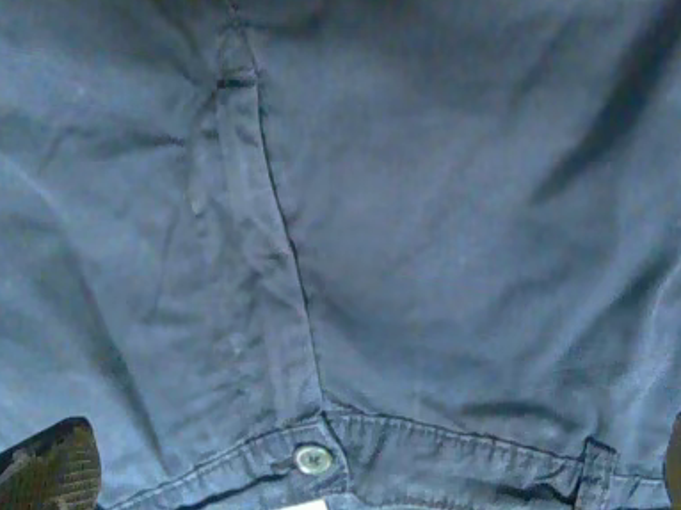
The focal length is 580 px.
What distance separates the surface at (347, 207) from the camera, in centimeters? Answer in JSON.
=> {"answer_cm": 21.5}
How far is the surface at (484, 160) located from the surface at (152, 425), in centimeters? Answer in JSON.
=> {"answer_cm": 17.0}
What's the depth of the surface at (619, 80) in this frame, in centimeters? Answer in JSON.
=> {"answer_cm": 19.7}
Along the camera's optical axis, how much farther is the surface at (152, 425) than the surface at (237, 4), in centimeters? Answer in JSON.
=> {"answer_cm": 5.2}
